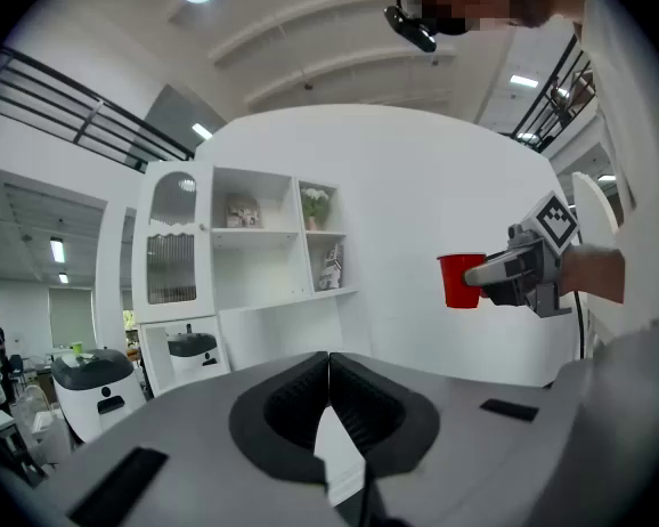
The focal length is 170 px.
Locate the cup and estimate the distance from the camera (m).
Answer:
(458, 280), 0.202 m

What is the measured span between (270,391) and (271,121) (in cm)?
221.6

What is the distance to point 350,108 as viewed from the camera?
3.711 ft

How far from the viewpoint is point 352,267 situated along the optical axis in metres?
0.942

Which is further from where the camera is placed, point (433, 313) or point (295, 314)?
point (295, 314)

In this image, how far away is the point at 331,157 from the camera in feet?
3.750

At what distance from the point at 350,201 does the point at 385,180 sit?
0.253m

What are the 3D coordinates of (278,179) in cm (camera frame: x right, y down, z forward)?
(-26.8, -44.9, 84.7)

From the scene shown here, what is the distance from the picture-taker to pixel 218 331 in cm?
54.0

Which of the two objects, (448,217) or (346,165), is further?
(346,165)

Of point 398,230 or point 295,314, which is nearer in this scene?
point 398,230

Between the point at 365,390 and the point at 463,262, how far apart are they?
0.219m

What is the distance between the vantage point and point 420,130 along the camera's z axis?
0.867m

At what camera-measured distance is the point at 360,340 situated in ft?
3.130

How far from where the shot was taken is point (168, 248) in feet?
1.612

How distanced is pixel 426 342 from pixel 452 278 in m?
0.864

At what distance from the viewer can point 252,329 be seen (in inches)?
53.24

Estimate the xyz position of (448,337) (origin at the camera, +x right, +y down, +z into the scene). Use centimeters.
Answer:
(65.6, 39.9, 79.5)
